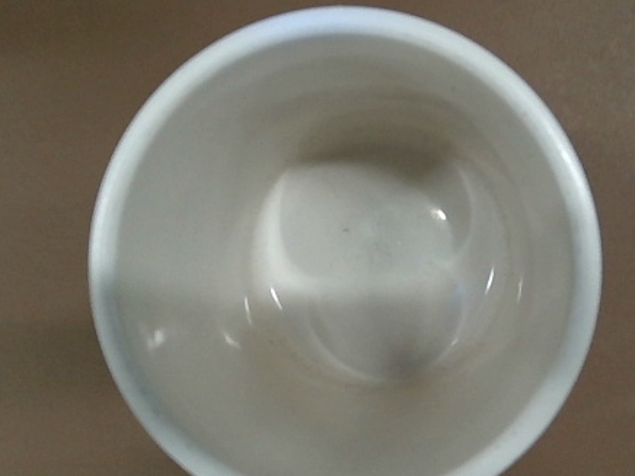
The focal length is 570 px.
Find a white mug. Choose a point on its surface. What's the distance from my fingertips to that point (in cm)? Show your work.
Where the fingertips would meet: pixel (352, 450), depth ≈ 16.4 cm
White mug: pixel (345, 254), depth ≈ 17.4 cm
Forward = object depth - fingertip depth = 17.4 - 16.4 = 1.0 cm
Right of the fingertips ≈ -0.3 cm
Down from the fingertips ≈ -5.7 cm
Total distance = √(forward² + right² + down²) = √(1.0² + (-0.3)² + (-5.7)²) = 5.8 cm
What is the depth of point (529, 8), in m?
0.190
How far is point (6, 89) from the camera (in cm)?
21.5
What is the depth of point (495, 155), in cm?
13.6
